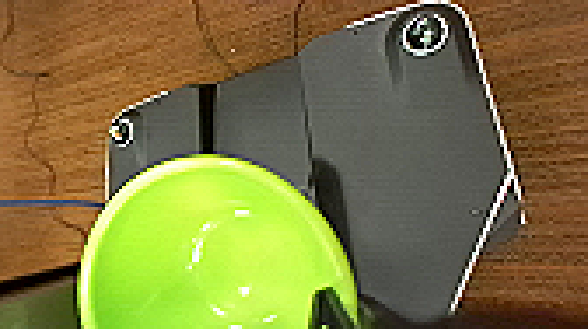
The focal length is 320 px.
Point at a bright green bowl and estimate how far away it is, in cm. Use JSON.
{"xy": [211, 250], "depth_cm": 15.9}
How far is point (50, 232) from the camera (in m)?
1.018
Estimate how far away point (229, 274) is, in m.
0.157
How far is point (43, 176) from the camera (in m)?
0.968
